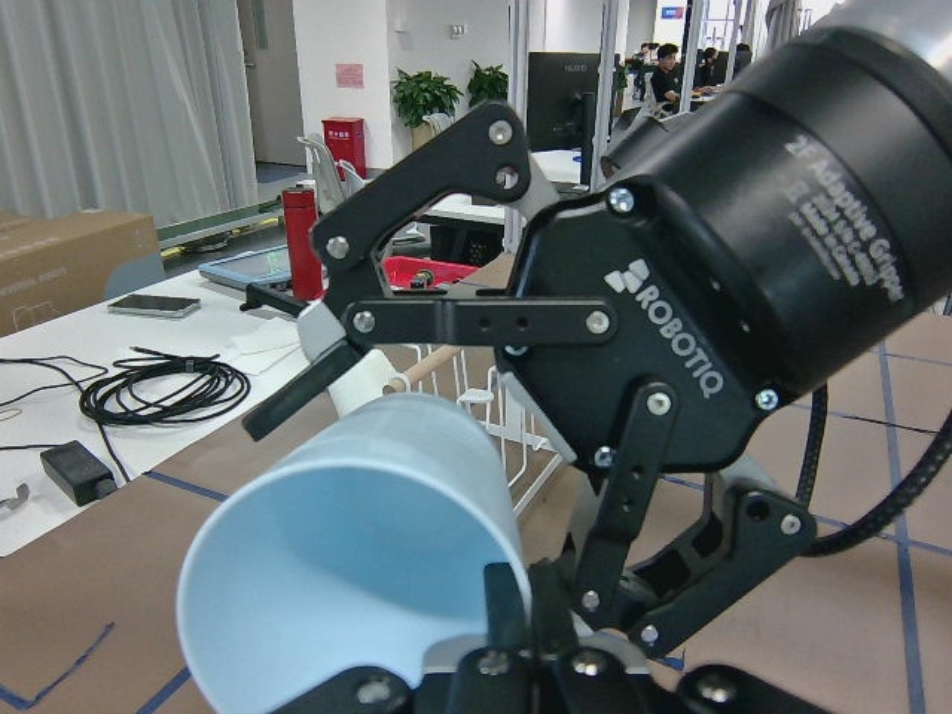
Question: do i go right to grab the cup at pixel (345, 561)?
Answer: no

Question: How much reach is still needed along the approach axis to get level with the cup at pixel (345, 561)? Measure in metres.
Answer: 0.049 m

